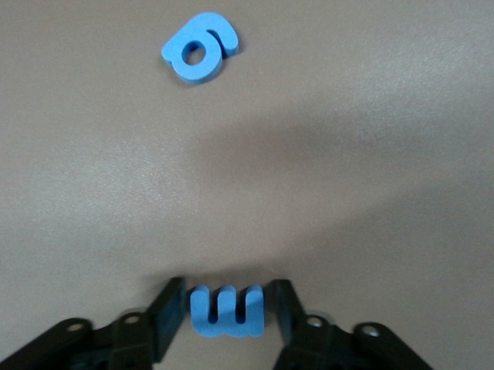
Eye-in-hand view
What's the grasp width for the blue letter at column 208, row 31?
33 mm.
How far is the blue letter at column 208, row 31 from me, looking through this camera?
137 mm.
